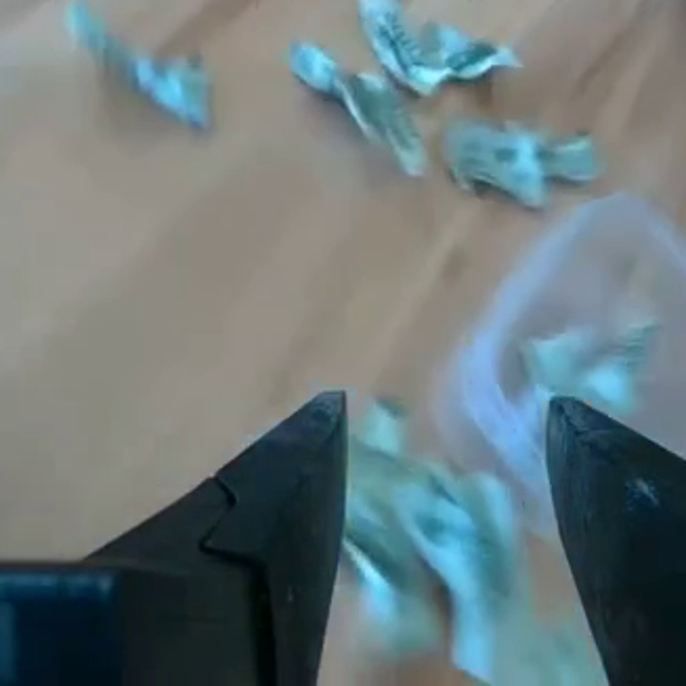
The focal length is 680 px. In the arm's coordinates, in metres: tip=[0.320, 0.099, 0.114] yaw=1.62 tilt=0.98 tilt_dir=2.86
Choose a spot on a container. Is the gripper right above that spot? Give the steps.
Container: pixel (611, 273)
Spot straight below the gripper: (254, 570)
Gap right in the image ≈ 0.163 m
Gap up in the image ≈ 0.155 m
Image right, in the arm's axes = (cos(yaw), sin(yaw)) = (cos(1.62), sin(1.62)) = (-0.049, 0.999)
Image up, in the arm's axes = (-sin(yaw), cos(yaw)) = (-0.999, -0.049)
Move = gap right × image right + gap up × image up = 0.163 × (-0.049, 0.999) + 0.155 × (-0.999, -0.049) = (-0.163, 0.155) m
New position = tip + move = (0.320, 0.099) + (-0.163, 0.155) = (0.157, 0.254) m
Length of the move = √((-0.163)² + 0.155²) = 0.225 m
Lined up (within 0.02 m)? 0.225 ≥ 0.02, so no
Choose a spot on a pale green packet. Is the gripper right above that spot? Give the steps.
Pale green packet: pixel (168, 80)
Spot straight below the gripper: (254, 570)
Gap right in the image ≈ -0.057 m
Gap up in the image ≈ 0.169 m
Image right, in the arm's axes = (cos(yaw), sin(yaw)) = (cos(1.62), sin(1.62)) = (-0.049, 0.999)
Image up, in the arm's axes = (-sin(yaw), cos(yaw)) = (-0.999, -0.049)
Move = gap right × image right + gap up × image up = -0.057 × (-0.049, 0.999) + 0.169 × (-0.999, -0.049) = (-0.166, -0.065) m
New position = tip + move = (0.320, 0.099) + (-0.166, -0.065) = (0.154, 0.034) m
Length of the move = √((-0.166)² + (-0.065)²) = 0.178 m
Lined up (within 0.02 m)? 0.178 ≥ 0.02, so no
